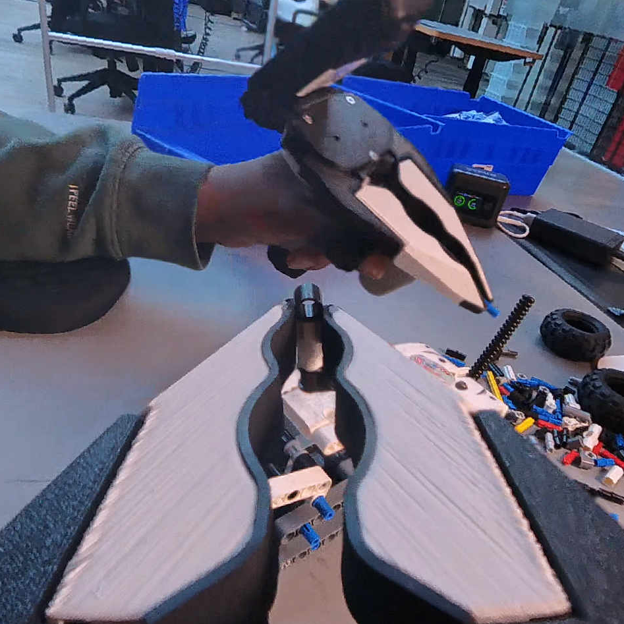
Seen from the camera, of the surface at (145, 8) and the surface at (250, 230) the further one is the surface at (145, 8).
Seen from the camera, of the surface at (273, 49) and the surface at (49, 290) the further one is the surface at (273, 49).
The vector from the surface at (250, 230) to the surface at (49, 290) has a length of 0.5 ft.
